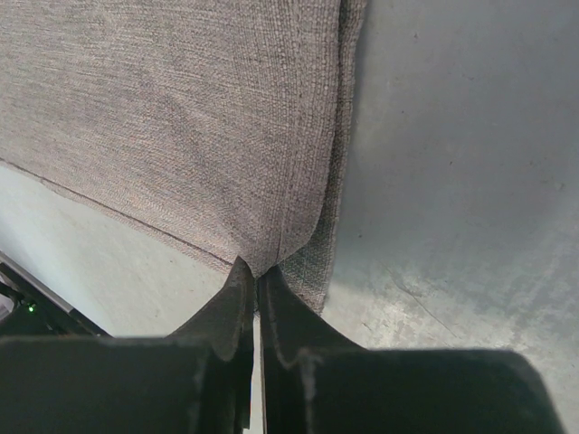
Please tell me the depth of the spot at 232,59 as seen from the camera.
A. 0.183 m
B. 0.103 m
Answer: B. 0.103 m
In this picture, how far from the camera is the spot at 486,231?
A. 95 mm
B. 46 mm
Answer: A. 95 mm
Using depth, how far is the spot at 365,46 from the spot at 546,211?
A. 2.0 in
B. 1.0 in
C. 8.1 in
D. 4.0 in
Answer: A. 2.0 in
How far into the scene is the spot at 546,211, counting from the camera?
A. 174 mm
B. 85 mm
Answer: B. 85 mm
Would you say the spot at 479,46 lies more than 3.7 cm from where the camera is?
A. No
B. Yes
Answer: B. Yes
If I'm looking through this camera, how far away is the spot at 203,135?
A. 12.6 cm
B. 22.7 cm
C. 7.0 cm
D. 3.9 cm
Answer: A. 12.6 cm
